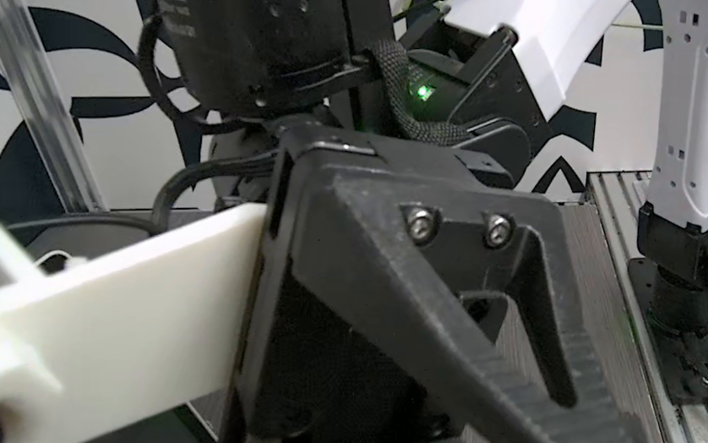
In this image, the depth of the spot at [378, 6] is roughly 21.0 centimetres.
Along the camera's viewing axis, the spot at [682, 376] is 47.0 centimetres out.
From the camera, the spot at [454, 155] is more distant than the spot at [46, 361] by 3.6 centimetres.
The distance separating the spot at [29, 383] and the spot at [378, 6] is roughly 14.9 centimetres.
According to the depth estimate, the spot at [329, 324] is 13.8 centimetres from the camera.
